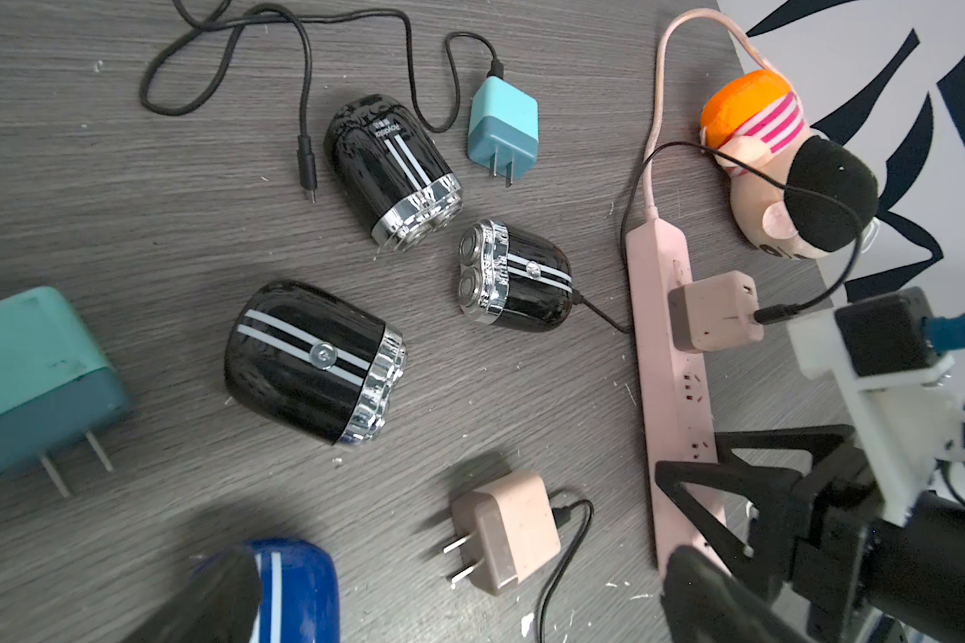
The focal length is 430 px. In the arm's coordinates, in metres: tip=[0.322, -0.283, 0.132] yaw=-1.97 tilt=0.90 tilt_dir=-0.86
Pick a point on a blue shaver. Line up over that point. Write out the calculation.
Blue shaver: at (294, 623)
Going straight down, the gripper lands at: (329, 524)
Offset right in the picture ≈ -0.017 m
Offset up in the picture ≈ -0.026 m
Picture right, in the arm's axes = (cos(yaw), sin(yaw)) = (cos(-1.97), sin(-1.97)) = (-0.389, -0.921)
Picture up, in the arm's axes = (-sin(yaw), cos(yaw)) = (0.921, -0.389)
Move = offset right × picture right + offset up × picture up = -0.017 × (-0.389, -0.921) + (-0.026) × (0.921, -0.389) = (-0.017, 0.026) m
Goal = tip + move = (0.322, -0.283) + (-0.017, 0.026) = (0.305, -0.257) m
Distance to move = √((-0.017)² + 0.026²) = 0.031 m
Lined up already (within 0.02 m)? 0.031 ≥ 0.02, so no
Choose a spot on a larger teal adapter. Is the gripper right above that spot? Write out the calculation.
Larger teal adapter: at (8, 372)
Going straight down, the gripper lands at: (329, 524)
Offset right in the picture ≈ -0.108 m
Offset up in the picture ≈ 0.048 m
Picture right, in the arm's axes = (cos(yaw), sin(yaw)) = (cos(-1.97), sin(-1.97)) = (-0.389, -0.921)
Picture up, in the arm's axes = (-sin(yaw), cos(yaw)) = (0.921, -0.389)
Move = offset right × picture right + offset up × picture up = -0.108 × (-0.389, -0.921) + 0.048 × (0.921, -0.389) = (0.086, 0.081) m
Goal = tip + move = (0.322, -0.283) + (0.086, 0.081) = (0.408, -0.202) m
Distance to move = √(0.086² + 0.081²) = 0.118 m
Lined up (within 0.02 m)? 0.118 ≥ 0.02, so no
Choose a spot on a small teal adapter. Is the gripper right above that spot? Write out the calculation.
Small teal adapter: at (503, 128)
Going straight down, the gripper lands at: (329, 524)
Offset right in the picture ≈ 0.080 m
Offset up in the picture ≈ 0.207 m
Picture right, in the arm's axes = (cos(yaw), sin(yaw)) = (cos(-1.97), sin(-1.97)) = (-0.389, -0.921)
Picture up, in the arm's axes = (-sin(yaw), cos(yaw)) = (0.921, -0.389)
Move = offset right × picture right + offset up × picture up = 0.080 × (-0.389, -0.921) + 0.207 × (0.921, -0.389) = (0.160, -0.154) m
Goal = tip + move = (0.322, -0.283) + (0.160, -0.154) = (0.482, -0.437) m
Distance to move = √(0.160² + (-0.154)²) = 0.222 m
Lined up (within 0.02 m)? 0.222 ≥ 0.02, so no
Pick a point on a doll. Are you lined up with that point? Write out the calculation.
Doll: at (789, 175)
Going straight down, the gripper lands at: (329, 524)
Offset right in the picture ≈ 0.358 m
Offset up in the picture ≈ 0.250 m
Picture right, in the arm's axes = (cos(yaw), sin(yaw)) = (cos(-1.97), sin(-1.97)) = (-0.389, -0.921)
Picture up, in the arm's axes = (-sin(yaw), cos(yaw)) = (0.921, -0.389)
Move = offset right × picture right + offset up × picture up = 0.358 × (-0.389, -0.921) + 0.250 × (0.921, -0.389) = (0.091, -0.427) m
Goal = tip + move = (0.322, -0.283) + (0.091, -0.427) = (0.413, -0.710) m
Distance to move = √(0.091² + (-0.427)²) = 0.437 m
Lined up (within 0.02 m)? 0.437 ≥ 0.02, so no
